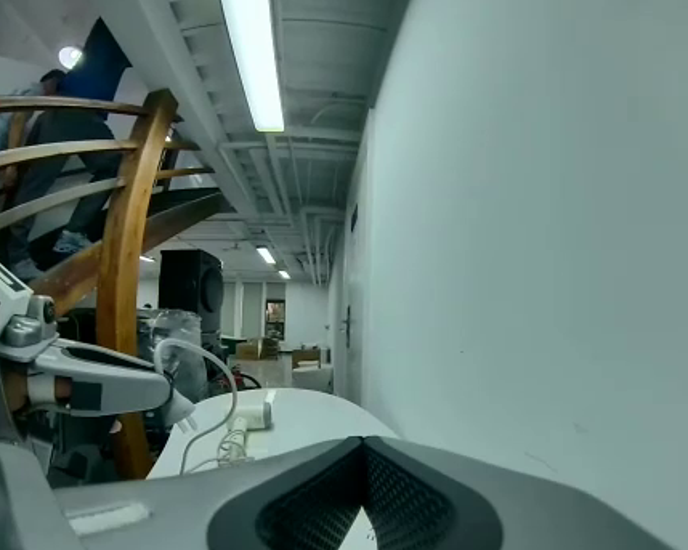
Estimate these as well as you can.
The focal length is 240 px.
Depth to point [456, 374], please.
Approximately 32.4 centimeters.
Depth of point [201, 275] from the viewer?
Approximately 227.1 centimeters.
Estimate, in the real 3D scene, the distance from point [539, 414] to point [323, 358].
Approximately 425.6 centimeters.
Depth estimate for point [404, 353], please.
Approximately 55.6 centimeters.
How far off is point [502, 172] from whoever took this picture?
Approximately 25.8 centimeters.
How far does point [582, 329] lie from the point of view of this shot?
Approximately 14.0 centimeters.
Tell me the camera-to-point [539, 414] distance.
Approximately 16.3 centimeters.
